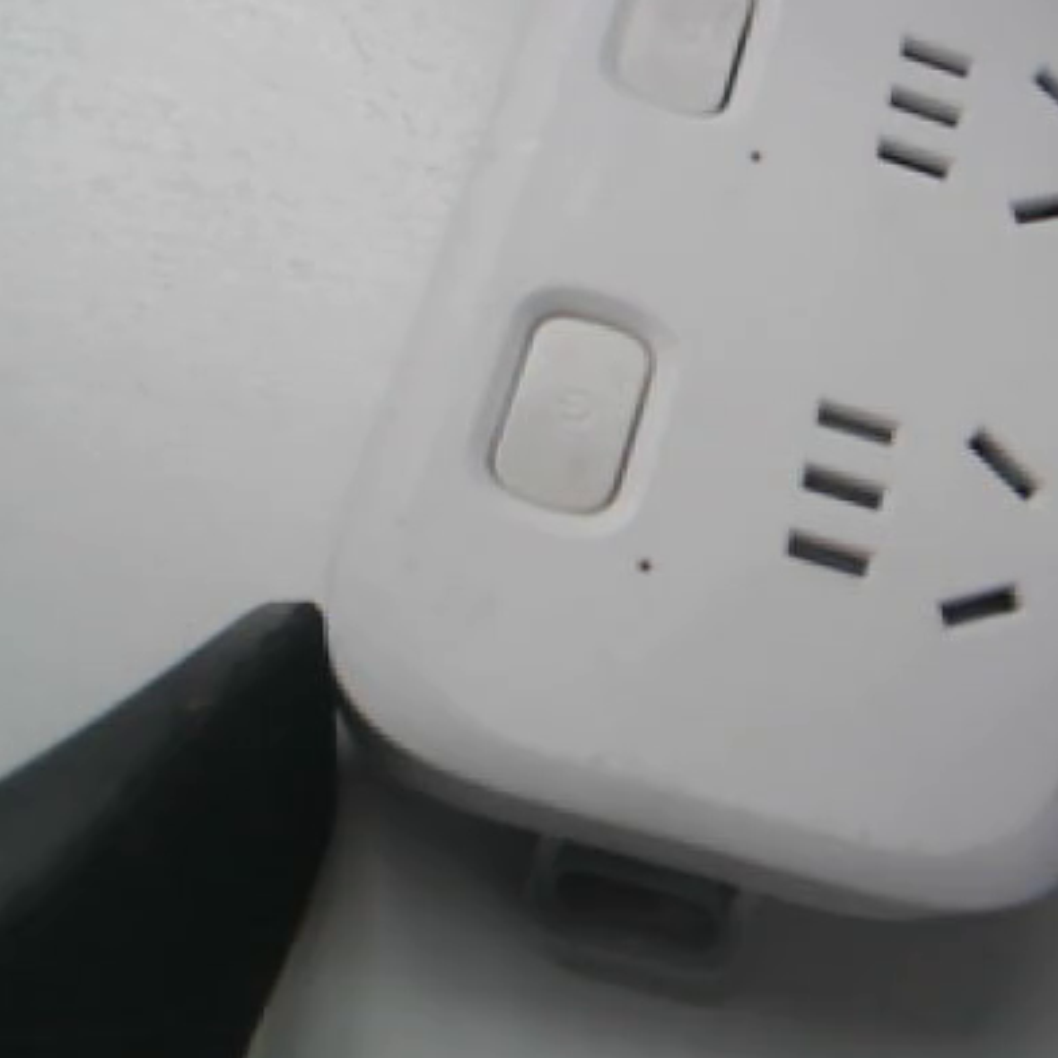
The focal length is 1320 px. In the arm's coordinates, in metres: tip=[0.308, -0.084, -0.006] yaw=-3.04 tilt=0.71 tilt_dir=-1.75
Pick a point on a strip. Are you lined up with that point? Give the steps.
Strip: at (752, 658)
Where the gripper would land if it went straight down: (738, 761)
Error right in the picture: about -0.004 m
Error up in the picture: about 0.006 m
Picture right, in the arm's axes = (cos(yaw), sin(yaw)) = (cos(-3.04), sin(-3.04)) = (-0.995, -0.101)
Picture up, in the arm's axes = (-sin(yaw), cos(yaw)) = (0.101, -0.995)
Move = error right * picture right + error up * picture up = -0.004 * (-0.995, -0.101) + 0.006 * (0.101, -0.995) = (0.005, -0.006) m
Goal = tip + move = (0.308, -0.084) + (0.005, -0.006) = (0.313, -0.090) m
Distance to move = sqrt(0.005^2 + (-0.006)^2) = 0.008 m
Lined up (within 0.02 m)? 0.008 < 0.02, so yes
